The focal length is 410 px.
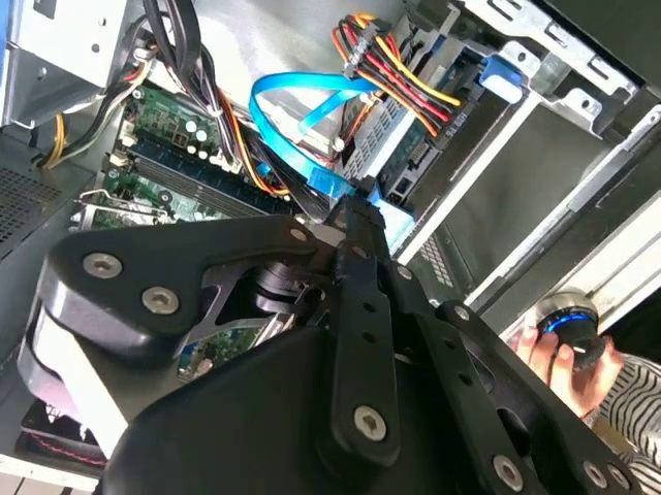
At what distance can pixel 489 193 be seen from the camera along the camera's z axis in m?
0.28

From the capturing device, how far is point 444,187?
0.20m

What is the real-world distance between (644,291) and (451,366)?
18.47 inches

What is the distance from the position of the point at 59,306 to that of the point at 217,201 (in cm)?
27.2

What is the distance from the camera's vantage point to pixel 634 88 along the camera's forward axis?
15.5 centimetres

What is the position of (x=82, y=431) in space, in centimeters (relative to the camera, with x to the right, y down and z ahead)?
(-18.5, 14.0, 30.5)

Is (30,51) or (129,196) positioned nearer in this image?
(30,51)

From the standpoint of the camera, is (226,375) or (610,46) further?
(610,46)

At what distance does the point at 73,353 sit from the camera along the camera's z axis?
67 millimetres

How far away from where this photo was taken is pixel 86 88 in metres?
0.22

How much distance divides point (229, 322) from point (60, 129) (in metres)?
0.27

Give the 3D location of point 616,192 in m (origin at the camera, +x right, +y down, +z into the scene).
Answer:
(0.122, -0.023, 0.172)

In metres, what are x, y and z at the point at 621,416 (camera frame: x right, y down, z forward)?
(0.432, 0.252, 0.597)

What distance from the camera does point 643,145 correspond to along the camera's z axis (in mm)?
165

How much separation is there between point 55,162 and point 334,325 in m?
0.32

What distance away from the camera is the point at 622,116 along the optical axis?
0.16m

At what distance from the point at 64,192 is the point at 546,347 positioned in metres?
0.46

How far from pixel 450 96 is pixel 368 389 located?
0.14m

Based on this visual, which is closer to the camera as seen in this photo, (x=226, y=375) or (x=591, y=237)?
(x=226, y=375)

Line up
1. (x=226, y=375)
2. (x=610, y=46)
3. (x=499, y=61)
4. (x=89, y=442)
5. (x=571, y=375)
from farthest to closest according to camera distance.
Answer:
(x=571, y=375) > (x=89, y=442) > (x=499, y=61) > (x=610, y=46) > (x=226, y=375)

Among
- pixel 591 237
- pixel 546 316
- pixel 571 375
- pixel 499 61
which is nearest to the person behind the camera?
pixel 499 61

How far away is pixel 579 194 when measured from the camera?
0.18m

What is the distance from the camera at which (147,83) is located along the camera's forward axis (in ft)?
0.98
